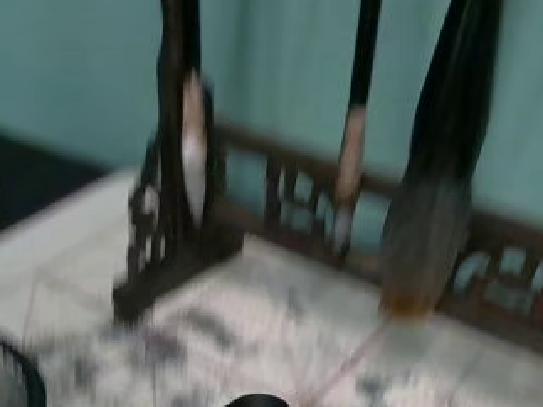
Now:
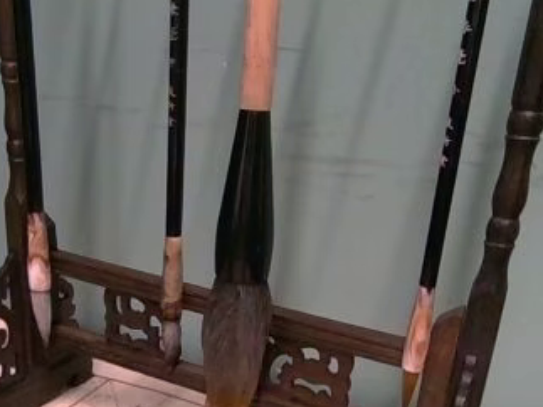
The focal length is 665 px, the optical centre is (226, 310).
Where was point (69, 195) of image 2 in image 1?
[222, 43]
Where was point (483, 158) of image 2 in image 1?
out of view
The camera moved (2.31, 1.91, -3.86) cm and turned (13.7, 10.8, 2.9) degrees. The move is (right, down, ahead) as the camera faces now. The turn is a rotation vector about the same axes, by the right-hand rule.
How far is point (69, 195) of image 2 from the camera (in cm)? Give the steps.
Same point in image 1: (222, 43)
Lens distortion: small
With the camera's turn undone = (222, 43) rotated by (-13.7, -10.8, -2.9) degrees = (90, 215)
Parallax in x = 90 - 69 = 21 px
Pixels from centre = 90 - 226 = -136 px
Depth = (focal length · move right - pixels from centre · move ahead) / parallax = (665 · 2.31 - (-136) · (-3.86)) / 21 = (1536.15 - 524.96) / 21 = 1011.19 / 21 = 48.2 cm
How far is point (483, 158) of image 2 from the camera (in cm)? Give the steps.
Same point in image 1: out of view, so can't triangulate
Depth ≈ 35.0 cm
